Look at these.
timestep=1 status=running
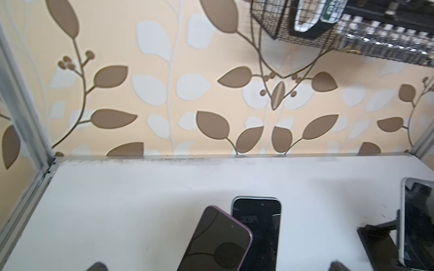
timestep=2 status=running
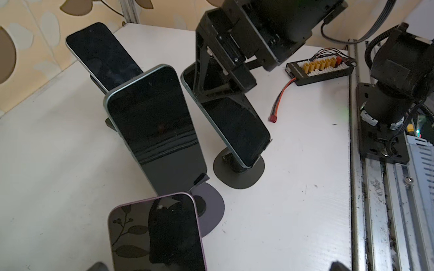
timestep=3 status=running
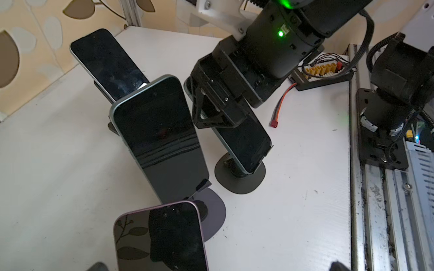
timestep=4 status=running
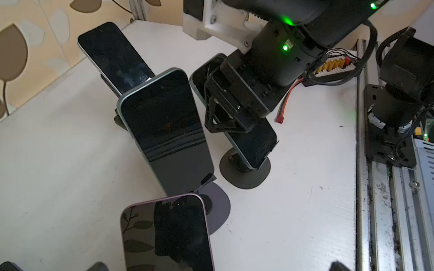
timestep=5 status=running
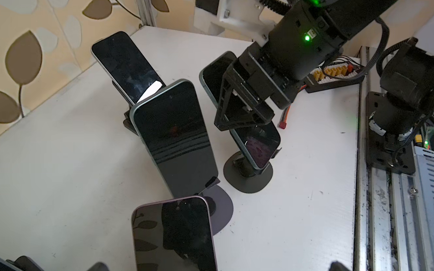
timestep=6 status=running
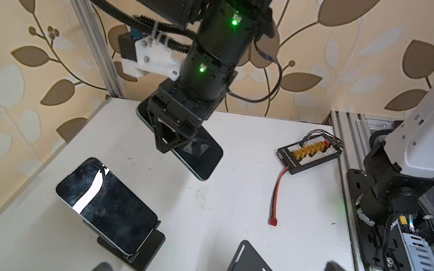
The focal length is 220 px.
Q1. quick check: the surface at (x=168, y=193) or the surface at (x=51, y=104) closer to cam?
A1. The surface at (x=168, y=193)

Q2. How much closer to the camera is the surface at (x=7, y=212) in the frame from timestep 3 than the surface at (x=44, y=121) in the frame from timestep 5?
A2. 16.0 cm

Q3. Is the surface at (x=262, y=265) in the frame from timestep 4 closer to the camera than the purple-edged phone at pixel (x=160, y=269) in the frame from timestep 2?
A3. No

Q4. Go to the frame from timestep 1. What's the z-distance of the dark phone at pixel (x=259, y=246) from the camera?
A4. Approximately 29.9 cm

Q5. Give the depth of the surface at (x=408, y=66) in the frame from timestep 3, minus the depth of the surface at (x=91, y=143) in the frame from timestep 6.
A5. -27.3 cm

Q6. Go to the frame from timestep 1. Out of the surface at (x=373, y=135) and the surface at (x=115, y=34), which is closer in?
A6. The surface at (x=115, y=34)

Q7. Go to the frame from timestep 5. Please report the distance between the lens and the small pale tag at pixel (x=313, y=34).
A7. Approximately 19.9 cm

